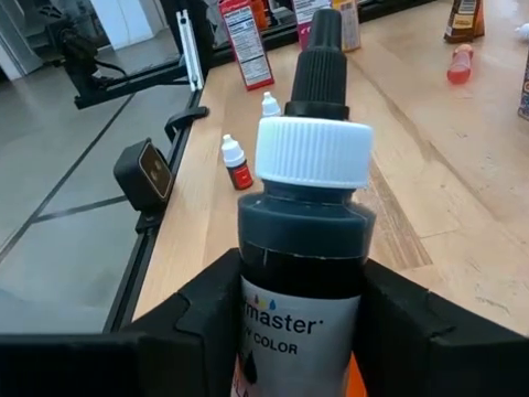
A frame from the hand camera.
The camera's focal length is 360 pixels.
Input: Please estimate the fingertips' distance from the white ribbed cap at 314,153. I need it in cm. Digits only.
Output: 4.2
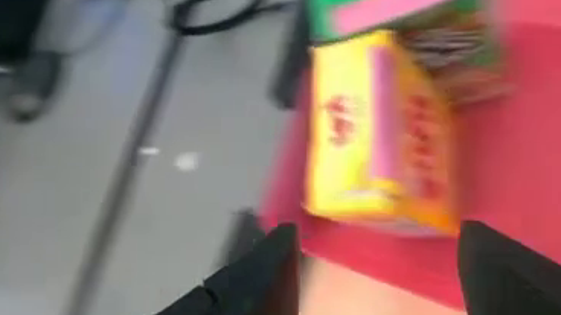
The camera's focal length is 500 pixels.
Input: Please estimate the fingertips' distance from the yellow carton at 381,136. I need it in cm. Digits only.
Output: 8.7
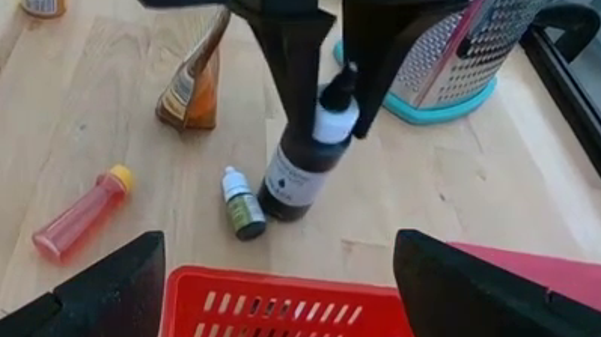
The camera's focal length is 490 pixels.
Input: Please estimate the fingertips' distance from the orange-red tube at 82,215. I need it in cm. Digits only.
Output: 17.7
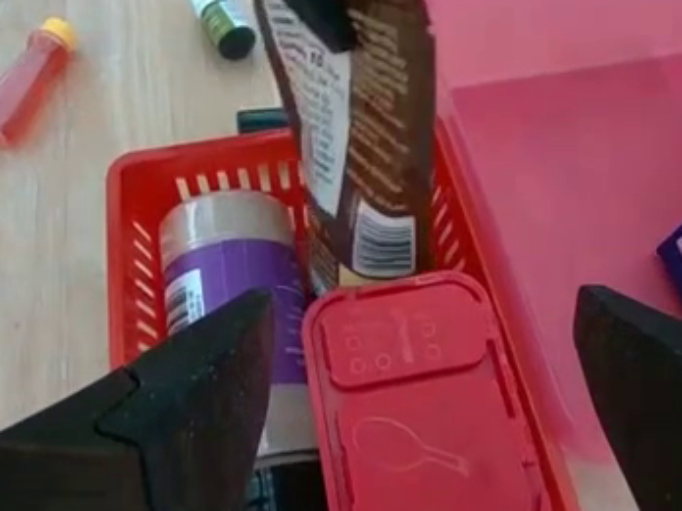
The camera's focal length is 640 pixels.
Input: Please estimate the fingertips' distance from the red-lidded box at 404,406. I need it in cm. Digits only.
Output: 4.4
